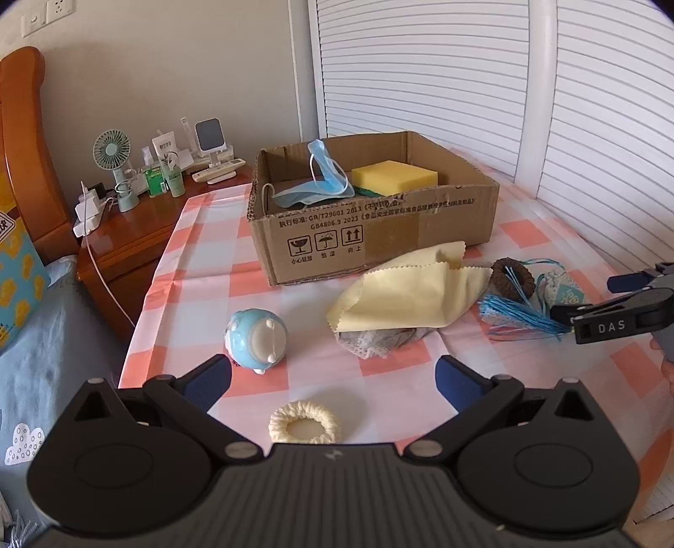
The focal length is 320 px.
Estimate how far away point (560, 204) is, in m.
0.415
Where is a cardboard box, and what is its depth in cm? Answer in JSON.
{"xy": [333, 238], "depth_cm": 27.8}
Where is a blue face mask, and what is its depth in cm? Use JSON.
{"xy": [333, 185], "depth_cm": 38.9}
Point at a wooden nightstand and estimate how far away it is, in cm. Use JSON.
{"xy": [129, 242], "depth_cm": 51.9}
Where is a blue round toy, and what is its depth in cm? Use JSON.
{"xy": [256, 335], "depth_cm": 20.9}
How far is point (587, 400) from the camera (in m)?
0.063
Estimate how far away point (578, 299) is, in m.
0.219
